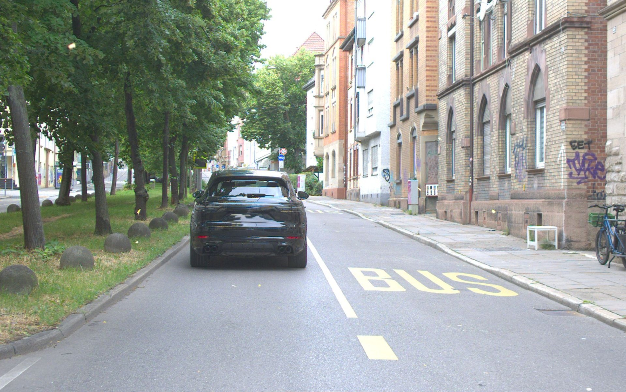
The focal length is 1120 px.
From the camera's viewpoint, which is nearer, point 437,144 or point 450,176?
point 450,176

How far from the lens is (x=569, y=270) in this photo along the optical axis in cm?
1882

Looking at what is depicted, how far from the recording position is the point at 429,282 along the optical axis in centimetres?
1738

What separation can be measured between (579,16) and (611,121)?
2.35m

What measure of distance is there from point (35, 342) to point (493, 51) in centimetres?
2739

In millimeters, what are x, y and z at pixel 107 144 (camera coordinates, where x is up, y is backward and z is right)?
(1066, -25069, -4575)

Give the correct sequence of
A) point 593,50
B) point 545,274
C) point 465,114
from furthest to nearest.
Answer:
point 465,114 > point 593,50 > point 545,274

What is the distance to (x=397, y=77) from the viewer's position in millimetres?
57587

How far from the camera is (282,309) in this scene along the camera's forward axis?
13214 millimetres

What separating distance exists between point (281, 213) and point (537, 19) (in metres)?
12.5

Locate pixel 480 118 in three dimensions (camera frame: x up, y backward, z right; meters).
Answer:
(2.36, -35.92, 5.45)

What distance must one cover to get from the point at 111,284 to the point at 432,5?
3325 cm

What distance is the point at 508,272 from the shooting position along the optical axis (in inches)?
749

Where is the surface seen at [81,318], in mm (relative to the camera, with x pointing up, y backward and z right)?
(-1279, -11411, -2343)

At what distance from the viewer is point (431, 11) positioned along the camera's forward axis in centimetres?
4534

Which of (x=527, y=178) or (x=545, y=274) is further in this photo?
(x=527, y=178)

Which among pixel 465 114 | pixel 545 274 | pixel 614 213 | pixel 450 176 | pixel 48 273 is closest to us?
pixel 48 273

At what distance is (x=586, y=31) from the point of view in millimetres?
24193

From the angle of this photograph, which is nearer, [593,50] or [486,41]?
[593,50]

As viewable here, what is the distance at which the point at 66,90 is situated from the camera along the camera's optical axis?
23.3m

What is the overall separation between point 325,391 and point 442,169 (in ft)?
122

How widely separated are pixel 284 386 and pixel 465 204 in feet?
96.9

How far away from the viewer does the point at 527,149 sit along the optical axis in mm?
28517
